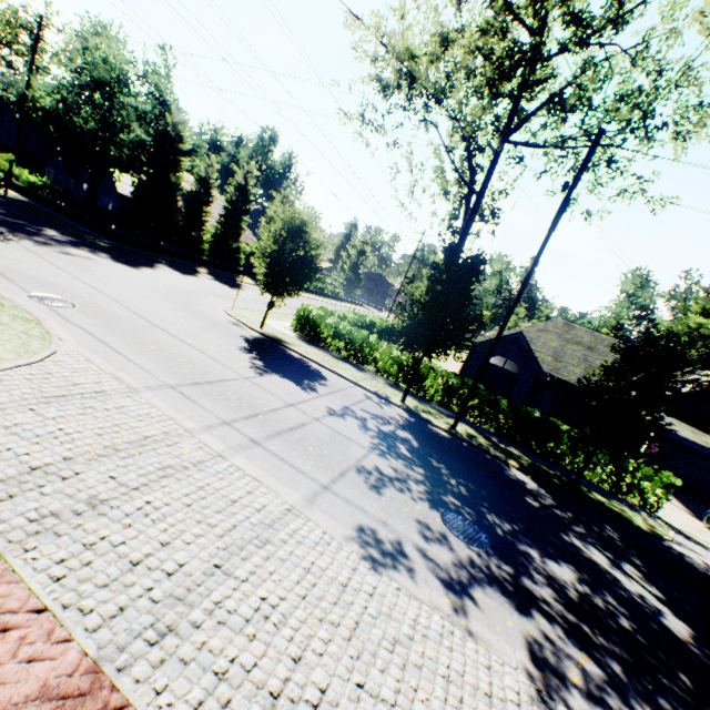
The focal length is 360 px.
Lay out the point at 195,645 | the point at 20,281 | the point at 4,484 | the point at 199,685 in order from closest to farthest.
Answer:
the point at 199,685
the point at 195,645
the point at 4,484
the point at 20,281

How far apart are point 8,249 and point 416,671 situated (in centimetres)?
1913

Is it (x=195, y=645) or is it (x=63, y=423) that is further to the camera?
(x=63, y=423)

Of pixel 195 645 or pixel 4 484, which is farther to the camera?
pixel 4 484

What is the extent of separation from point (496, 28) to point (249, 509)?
19121 mm

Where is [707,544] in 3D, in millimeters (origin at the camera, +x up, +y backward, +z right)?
(-7376, -13844, 13736)

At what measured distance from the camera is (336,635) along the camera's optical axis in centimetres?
427

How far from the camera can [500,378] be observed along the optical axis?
81.5ft

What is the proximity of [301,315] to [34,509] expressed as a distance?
16.4 m

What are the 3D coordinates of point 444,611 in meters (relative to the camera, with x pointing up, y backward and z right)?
(-3.87, -5.34, 1.34)

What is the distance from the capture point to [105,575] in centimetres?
392

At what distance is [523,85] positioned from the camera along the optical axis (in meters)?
15.4

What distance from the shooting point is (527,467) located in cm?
1366

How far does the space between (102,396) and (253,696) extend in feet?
19.6

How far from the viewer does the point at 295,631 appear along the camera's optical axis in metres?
4.12

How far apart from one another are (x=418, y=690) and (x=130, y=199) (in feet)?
158

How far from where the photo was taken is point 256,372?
12.0 meters

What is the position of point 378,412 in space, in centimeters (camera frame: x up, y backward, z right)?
(-212, -1320, 89)

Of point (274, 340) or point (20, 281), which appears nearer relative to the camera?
point (20, 281)

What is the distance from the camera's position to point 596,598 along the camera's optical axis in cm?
730

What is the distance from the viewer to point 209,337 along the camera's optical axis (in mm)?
13500

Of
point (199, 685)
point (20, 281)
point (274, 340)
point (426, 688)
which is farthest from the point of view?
point (274, 340)

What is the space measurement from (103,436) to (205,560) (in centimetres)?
297
